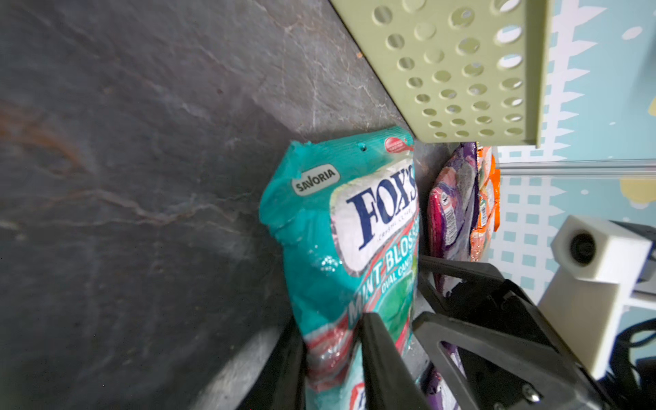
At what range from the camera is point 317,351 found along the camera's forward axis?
0.08 meters

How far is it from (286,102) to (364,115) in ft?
0.20

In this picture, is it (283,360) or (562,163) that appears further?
(562,163)

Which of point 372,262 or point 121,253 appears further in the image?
point 372,262

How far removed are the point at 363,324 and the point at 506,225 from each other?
842 millimetres

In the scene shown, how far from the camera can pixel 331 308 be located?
3.14 inches

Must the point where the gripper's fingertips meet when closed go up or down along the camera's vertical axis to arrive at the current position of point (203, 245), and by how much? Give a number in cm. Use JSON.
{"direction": "up", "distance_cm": 3.6}

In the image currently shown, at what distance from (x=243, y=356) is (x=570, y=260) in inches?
8.12

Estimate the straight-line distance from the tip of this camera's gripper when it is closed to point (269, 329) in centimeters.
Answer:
2.7

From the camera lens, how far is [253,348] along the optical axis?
0.09m

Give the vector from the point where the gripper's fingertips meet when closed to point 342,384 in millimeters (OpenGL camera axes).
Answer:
(4, -13, 11)

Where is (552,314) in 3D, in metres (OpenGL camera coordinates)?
(0.159, -0.077, -0.164)

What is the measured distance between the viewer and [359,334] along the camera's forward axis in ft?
0.29

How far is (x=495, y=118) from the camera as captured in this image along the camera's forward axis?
16.2 centimetres

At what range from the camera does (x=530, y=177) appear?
743 mm

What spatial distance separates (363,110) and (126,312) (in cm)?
13.5

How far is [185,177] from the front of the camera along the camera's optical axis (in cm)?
7.1

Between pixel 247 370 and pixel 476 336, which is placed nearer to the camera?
pixel 247 370

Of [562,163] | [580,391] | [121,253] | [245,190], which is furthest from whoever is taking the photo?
[562,163]

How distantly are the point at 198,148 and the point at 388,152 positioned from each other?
0.10 meters

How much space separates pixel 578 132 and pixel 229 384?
2.808ft

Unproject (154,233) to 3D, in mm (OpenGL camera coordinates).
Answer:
(-51, -9, -66)

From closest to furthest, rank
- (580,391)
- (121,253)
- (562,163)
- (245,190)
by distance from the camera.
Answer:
(121,253)
(245,190)
(580,391)
(562,163)

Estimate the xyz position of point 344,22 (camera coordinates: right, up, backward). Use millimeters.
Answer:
(7, 87, -121)

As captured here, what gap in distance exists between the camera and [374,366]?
0.220 ft

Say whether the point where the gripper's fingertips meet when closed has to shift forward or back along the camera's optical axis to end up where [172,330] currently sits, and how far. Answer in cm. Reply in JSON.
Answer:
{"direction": "back", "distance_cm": 2.4}

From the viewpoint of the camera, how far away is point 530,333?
6.22 inches
